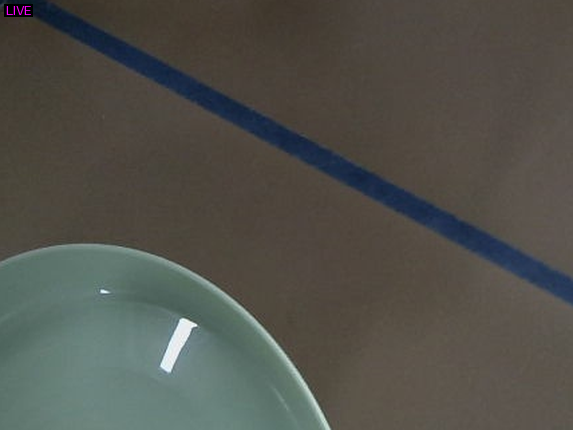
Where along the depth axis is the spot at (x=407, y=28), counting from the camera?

Depth: 281 millimetres.

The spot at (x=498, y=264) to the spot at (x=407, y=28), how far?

I'd say 112 millimetres.

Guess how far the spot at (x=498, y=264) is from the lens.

Looks like 253 millimetres.

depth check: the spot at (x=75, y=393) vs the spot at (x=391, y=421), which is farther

It would be the spot at (x=391, y=421).

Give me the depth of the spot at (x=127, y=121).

The depth is 296 millimetres.

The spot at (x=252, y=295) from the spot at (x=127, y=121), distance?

Just about 102 millimetres.

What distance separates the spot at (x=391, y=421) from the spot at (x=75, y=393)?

Straight line: 122 millimetres.

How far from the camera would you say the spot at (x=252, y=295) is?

Around 265 millimetres.

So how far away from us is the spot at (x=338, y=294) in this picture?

Estimated at 262 millimetres.

